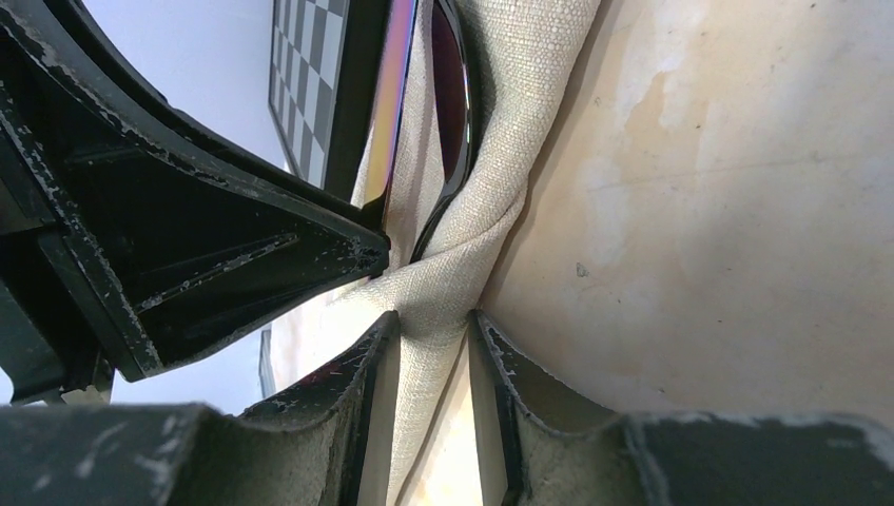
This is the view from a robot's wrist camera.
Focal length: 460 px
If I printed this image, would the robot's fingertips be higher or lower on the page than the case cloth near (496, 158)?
Lower.

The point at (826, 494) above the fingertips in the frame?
No.

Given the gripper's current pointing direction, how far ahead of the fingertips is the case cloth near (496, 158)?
About 1.5 centimetres.

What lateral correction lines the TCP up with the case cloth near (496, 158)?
Right 1.7 centimetres.

